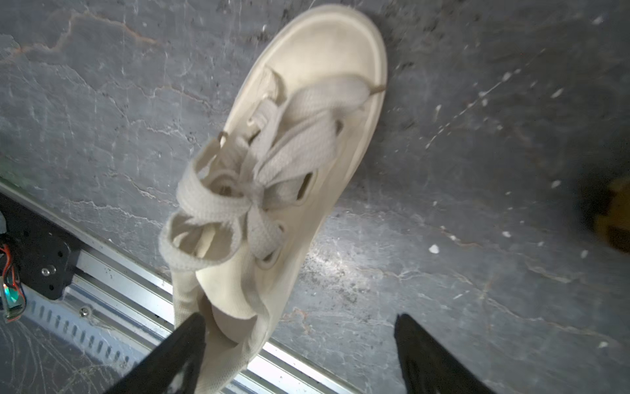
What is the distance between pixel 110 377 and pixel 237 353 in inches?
9.23

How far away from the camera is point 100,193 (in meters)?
0.216

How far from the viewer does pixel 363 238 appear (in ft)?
0.633

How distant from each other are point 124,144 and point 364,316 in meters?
0.267

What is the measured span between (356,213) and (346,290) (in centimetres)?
6.8

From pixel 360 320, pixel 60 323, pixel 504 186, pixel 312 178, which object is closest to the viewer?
pixel 312 178

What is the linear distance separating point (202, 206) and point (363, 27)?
123mm

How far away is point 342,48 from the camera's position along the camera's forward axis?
0.126m

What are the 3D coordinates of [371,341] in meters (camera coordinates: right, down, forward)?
(0.065, 0.128, 0.209)

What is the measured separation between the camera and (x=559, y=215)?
0.172 meters

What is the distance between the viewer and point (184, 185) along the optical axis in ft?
0.307

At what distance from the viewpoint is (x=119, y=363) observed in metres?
0.246

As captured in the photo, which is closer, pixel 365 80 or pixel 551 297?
pixel 365 80

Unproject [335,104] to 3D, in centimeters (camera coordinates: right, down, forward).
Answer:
(1.7, -4.5, 11.6)

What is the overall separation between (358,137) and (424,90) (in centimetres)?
7.8

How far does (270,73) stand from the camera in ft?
0.437

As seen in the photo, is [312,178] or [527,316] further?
[527,316]

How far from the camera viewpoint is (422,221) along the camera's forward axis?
0.606ft

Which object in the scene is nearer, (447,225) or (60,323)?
(447,225)

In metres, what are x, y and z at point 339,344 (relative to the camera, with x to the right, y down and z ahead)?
(0.035, 0.133, 0.213)

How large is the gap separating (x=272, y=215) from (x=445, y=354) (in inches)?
3.28

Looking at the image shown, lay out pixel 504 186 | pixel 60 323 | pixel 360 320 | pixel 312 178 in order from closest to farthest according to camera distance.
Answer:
pixel 312 178, pixel 504 186, pixel 360 320, pixel 60 323

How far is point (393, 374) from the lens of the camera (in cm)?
21.2
